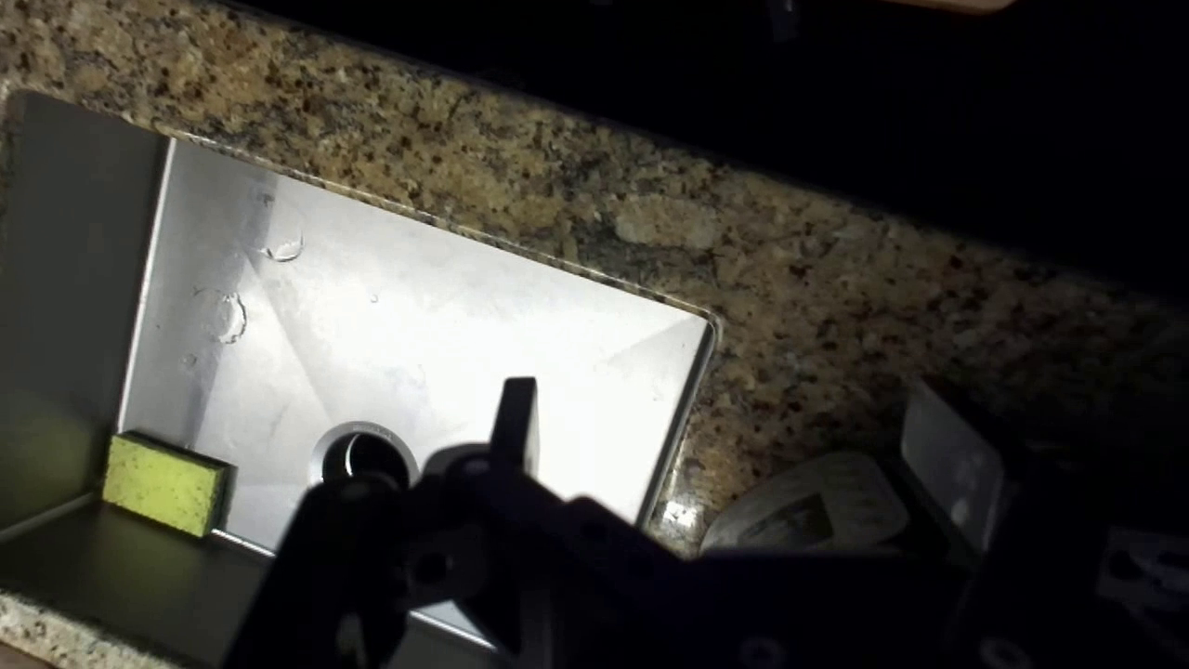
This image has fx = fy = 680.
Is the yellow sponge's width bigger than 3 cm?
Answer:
yes
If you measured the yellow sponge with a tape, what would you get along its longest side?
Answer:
12.6 cm
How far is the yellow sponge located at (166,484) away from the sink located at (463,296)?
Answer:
36.1 cm
